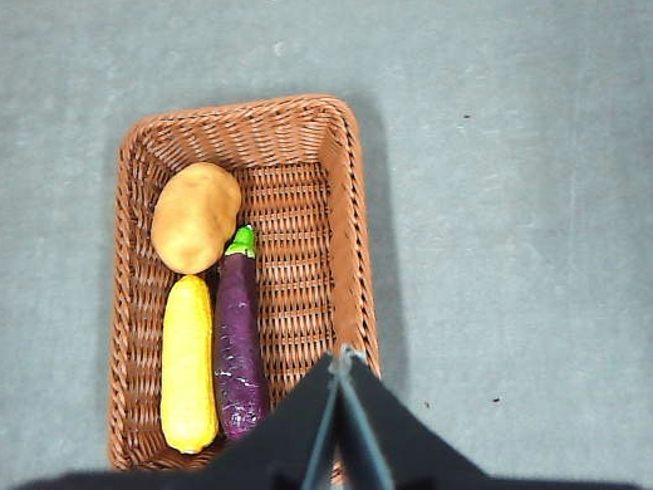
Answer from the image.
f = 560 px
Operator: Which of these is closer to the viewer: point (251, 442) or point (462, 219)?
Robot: When point (251, 442) and point (462, 219) are compared by distance to the camera, the closer is point (251, 442).
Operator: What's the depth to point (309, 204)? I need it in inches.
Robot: The distance from the camera to point (309, 204) is 19.3in.
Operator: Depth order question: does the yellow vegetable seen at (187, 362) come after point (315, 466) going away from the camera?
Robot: yes
